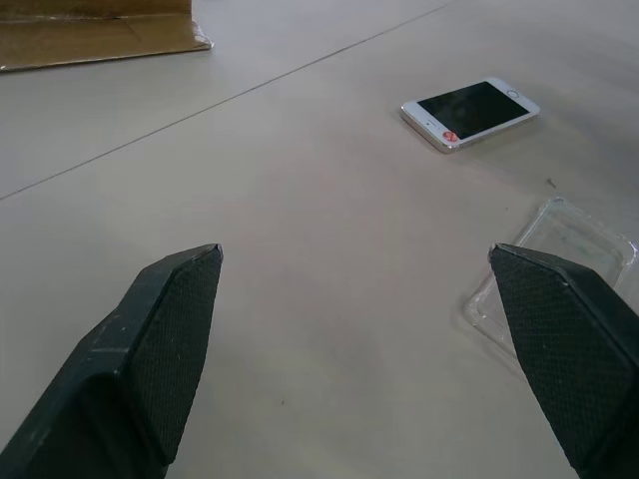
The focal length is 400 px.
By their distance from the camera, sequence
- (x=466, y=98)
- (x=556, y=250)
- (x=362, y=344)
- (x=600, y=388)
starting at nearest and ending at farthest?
(x=600, y=388) → (x=362, y=344) → (x=556, y=250) → (x=466, y=98)

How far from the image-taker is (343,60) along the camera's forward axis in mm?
318

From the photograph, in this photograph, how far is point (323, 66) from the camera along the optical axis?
1.013 feet

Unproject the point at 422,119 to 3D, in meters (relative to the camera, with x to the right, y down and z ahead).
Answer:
(0.074, -0.088, 0.281)

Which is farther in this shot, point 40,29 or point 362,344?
point 40,29

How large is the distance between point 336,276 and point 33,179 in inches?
6.56

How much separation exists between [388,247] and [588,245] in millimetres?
129

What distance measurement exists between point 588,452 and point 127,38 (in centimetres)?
34.7

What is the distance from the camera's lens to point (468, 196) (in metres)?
0.241

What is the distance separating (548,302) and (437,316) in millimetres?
114

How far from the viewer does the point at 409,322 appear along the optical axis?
183mm

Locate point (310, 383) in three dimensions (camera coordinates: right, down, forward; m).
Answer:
(-0.004, 0.056, 0.153)

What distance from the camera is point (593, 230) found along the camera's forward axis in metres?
0.243

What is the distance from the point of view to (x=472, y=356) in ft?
0.582

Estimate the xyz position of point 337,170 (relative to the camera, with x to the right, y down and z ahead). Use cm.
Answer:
(1.1, -4.3, 23.8)

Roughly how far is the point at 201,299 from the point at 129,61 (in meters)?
0.265

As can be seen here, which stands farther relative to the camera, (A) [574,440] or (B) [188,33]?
(B) [188,33]

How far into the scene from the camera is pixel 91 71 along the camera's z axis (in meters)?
0.266

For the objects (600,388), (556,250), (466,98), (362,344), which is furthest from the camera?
(466,98)

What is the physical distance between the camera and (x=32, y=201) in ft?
0.640

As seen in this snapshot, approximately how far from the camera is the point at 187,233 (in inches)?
7.68

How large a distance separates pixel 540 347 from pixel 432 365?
0.099 m

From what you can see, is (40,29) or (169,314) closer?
(169,314)
